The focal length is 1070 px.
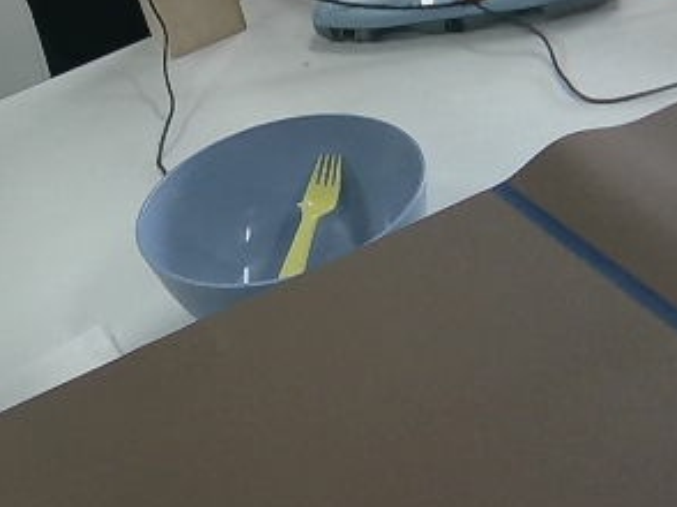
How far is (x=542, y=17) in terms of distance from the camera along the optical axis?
1.006m

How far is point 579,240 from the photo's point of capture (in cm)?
58.6

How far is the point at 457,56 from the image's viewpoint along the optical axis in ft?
3.251

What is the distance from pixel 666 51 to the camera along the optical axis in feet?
2.988

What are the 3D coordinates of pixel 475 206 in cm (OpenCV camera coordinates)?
(7.7, -2.8, 63.0)

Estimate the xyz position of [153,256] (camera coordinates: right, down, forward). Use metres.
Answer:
(-0.119, 0.003, 0.682)

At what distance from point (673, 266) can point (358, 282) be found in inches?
6.21

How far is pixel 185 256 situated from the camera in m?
0.723

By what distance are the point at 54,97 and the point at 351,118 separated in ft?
1.652

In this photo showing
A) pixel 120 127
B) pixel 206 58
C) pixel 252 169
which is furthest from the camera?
pixel 206 58

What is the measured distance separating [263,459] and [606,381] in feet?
0.519

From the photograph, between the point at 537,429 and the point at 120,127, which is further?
the point at 120,127

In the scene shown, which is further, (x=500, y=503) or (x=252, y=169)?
(x=252, y=169)

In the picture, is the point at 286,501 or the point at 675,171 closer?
the point at 286,501

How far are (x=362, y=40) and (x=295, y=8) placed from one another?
0.465 feet

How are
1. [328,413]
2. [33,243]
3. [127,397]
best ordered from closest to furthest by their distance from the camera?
[328,413] < [127,397] < [33,243]

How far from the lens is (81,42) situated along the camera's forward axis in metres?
1.365

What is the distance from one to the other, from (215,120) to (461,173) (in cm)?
27.5

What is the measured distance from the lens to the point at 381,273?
600mm

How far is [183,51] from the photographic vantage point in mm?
1148

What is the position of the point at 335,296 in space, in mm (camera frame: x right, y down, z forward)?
(-2, 23, 594)

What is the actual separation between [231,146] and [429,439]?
0.337m

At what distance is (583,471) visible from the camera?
46.8cm
